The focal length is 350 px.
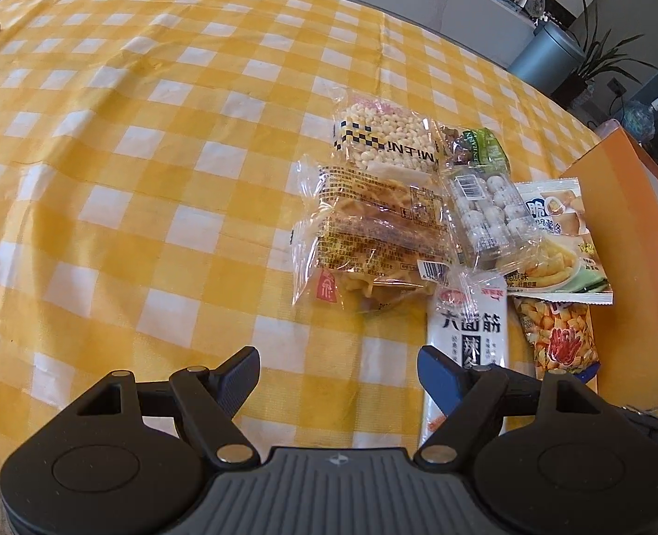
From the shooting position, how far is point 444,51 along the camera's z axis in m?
0.387

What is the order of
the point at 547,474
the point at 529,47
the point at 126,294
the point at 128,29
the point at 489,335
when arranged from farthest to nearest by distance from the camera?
the point at 529,47
the point at 128,29
the point at 489,335
the point at 126,294
the point at 547,474

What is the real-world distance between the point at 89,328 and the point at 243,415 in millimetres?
94

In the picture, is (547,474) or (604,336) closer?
(547,474)

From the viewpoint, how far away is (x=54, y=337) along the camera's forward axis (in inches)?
5.44

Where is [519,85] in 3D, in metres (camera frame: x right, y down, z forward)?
(0.298, -0.288, 0.432)

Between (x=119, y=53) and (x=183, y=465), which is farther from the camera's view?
(x=119, y=53)

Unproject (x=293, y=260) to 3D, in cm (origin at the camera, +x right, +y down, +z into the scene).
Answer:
(-2.1, -0.4, 20.4)

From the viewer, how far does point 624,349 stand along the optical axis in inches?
9.02

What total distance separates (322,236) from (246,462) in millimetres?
139

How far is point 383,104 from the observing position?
0.836 ft

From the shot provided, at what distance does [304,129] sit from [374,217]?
0.329 ft

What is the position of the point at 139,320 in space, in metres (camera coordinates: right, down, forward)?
(-0.100, 0.028, 0.162)

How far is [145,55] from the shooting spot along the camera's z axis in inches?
9.15

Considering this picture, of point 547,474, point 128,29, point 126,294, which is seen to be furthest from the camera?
point 128,29

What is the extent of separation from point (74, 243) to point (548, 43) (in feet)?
5.578

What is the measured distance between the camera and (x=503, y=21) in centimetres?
114.0

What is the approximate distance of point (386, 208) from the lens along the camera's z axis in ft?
0.667

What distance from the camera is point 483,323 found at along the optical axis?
21.1 cm

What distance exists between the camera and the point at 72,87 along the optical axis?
0.200m

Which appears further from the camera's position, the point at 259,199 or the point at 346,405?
the point at 259,199

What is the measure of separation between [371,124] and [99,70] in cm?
23.8

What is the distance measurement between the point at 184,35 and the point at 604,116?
2.489 m
